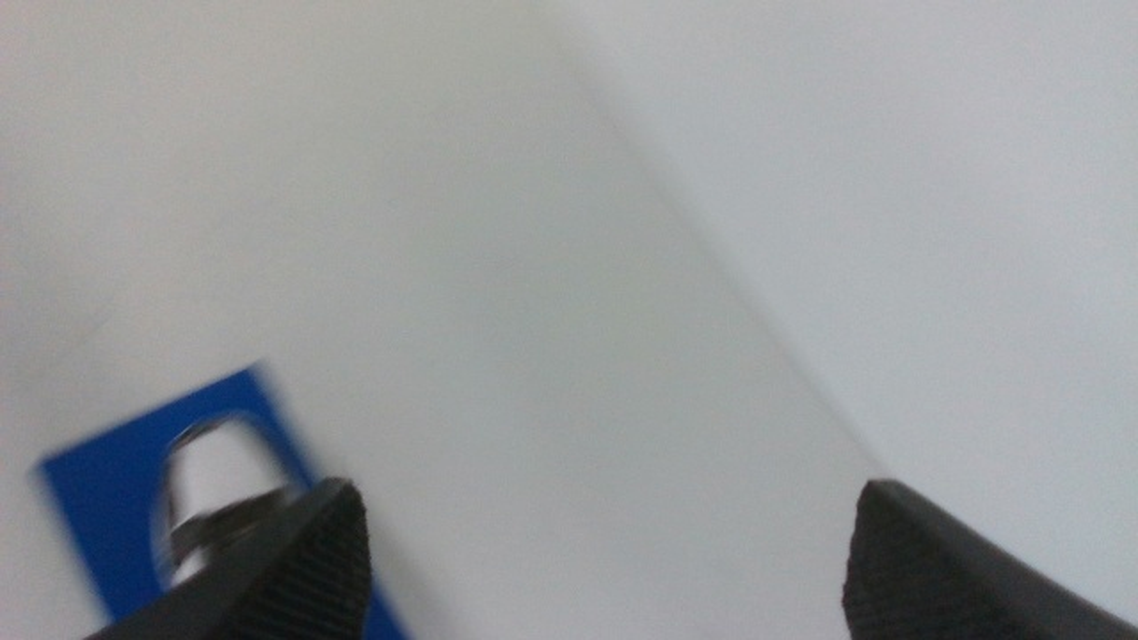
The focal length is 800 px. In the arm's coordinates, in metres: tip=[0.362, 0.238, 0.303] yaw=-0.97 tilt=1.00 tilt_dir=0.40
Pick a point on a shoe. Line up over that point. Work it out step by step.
Shoe: at (212, 480)
Where the gripper would land: below the picture
Error right in the picture ≈ -0.092 m
Error up in the picture ≈ 0.110 m
Picture right, in the arm's axes = (cos(yaw), sin(yaw)) = (cos(-0.97), sin(-0.97)) = (0.565, -0.825)
Picture up, in the arm's axes = (-sin(yaw), cos(yaw)) = (0.825, 0.565)
Move = error right × picture right + error up × picture up = -0.092 × (0.565, -0.825) + 0.110 × (0.825, 0.565) = (0.039, 0.138) m
Target = tip + move = (0.362, 0.238) + (0.039, 0.138) = (0.401, 0.376) m
Length of the move = √(0.039² + 0.138²) = 0.143 m
Lined up to begin with (within 0.02 m)? 0.143 ≥ 0.02, so no
